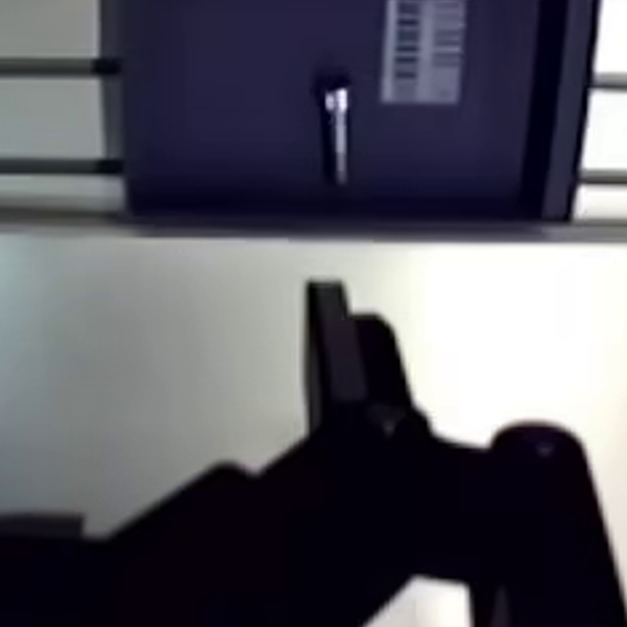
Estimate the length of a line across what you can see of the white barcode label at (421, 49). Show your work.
Real span ≈ 3.6 cm
Opposite edges: (385, 48), (463, 52)
Apparent span = √((463 − 385)² + (52 − 48)²) = 78 px
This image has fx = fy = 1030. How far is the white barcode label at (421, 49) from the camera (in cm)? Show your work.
Distance from the camera = focal length × real span / apparent span = 1030 × 3.6 / 78 = 47.5 cm
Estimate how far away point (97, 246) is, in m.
0.492
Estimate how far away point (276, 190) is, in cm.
48.6
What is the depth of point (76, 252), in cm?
49.3
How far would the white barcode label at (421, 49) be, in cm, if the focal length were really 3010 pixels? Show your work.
Distance from the camera = focal length × real span / apparent span = 3010 × 3.6 / 78 = 138.9 cm
